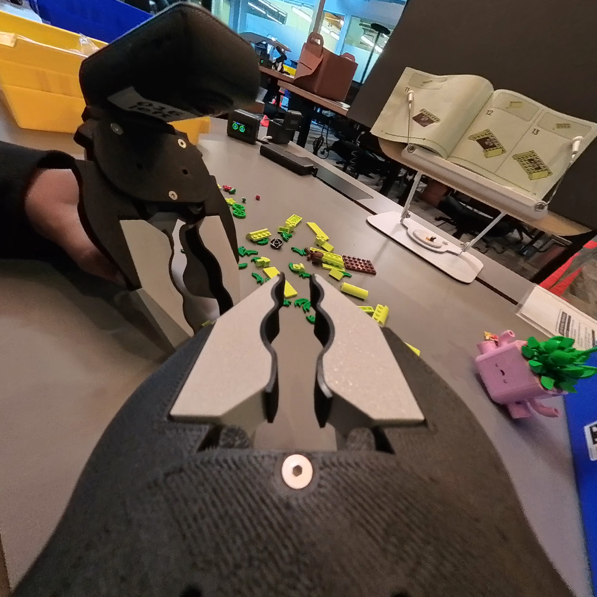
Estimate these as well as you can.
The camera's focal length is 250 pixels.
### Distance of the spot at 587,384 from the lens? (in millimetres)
263

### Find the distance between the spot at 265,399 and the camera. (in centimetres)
7.0

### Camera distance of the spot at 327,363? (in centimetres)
7.9

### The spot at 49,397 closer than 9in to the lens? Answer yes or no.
Yes

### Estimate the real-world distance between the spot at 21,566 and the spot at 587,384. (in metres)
0.446

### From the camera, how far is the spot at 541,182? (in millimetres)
337

